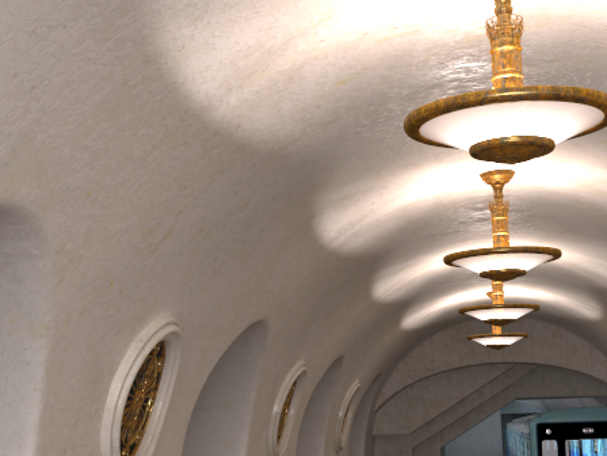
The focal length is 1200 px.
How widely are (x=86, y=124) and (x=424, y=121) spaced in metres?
1.56

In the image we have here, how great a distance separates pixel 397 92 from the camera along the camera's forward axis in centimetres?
766

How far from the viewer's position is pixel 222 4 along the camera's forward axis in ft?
17.4

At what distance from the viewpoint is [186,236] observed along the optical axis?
7643mm

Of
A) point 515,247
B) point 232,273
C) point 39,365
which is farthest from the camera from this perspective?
point 515,247

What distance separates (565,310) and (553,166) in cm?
1123

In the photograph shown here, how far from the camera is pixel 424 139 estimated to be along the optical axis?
599 cm

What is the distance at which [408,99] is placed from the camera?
25.9ft

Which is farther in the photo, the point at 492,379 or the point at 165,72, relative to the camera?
the point at 492,379

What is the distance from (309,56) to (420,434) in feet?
67.5

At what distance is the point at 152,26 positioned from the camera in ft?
16.7

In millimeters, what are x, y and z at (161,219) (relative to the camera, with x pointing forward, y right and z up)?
(7045, -834, 51)

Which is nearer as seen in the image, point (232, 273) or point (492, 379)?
point (232, 273)

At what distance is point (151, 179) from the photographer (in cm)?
649

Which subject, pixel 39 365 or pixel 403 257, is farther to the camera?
pixel 403 257

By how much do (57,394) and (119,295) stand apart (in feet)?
2.42

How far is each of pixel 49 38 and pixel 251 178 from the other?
329 centimetres

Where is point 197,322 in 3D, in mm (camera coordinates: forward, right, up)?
(9053, -807, -714)

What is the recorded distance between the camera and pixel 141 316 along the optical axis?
7.74 m

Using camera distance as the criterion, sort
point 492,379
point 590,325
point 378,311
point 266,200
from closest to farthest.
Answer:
1. point 266,200
2. point 378,311
3. point 590,325
4. point 492,379

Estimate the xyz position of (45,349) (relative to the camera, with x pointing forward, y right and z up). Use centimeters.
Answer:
(641, -139, -65)

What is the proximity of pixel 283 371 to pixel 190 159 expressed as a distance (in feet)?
22.8

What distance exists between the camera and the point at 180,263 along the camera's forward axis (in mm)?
7912
